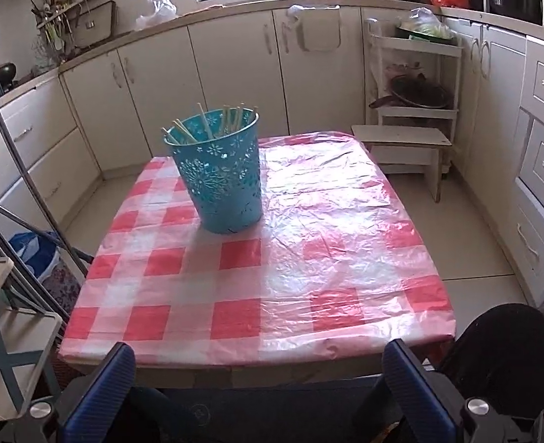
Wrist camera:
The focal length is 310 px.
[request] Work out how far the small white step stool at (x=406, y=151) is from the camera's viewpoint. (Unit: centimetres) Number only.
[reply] 104.5
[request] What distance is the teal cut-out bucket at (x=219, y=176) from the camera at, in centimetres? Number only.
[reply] 38.9
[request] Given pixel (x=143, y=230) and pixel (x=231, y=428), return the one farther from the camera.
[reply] pixel (x=231, y=428)
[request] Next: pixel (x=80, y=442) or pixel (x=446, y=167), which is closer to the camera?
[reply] pixel (x=80, y=442)
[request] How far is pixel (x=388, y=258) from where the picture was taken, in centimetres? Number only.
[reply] 37.4
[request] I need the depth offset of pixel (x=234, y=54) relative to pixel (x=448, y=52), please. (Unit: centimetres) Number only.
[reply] 31.6
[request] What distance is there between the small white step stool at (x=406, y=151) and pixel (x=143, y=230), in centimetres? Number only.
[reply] 95.2
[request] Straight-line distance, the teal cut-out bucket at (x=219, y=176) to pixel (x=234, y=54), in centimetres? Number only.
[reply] 107.1
